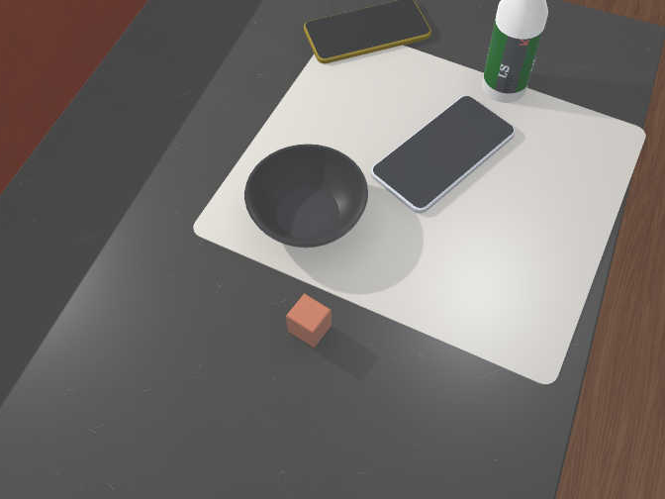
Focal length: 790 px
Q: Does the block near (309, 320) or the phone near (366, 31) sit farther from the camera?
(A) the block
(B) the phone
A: B
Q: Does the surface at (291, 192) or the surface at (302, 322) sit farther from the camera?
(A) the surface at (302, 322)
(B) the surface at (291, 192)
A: B
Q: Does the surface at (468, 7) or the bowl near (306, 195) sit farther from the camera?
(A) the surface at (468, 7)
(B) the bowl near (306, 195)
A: A
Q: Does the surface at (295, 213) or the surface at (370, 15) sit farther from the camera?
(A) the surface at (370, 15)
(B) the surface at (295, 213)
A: A
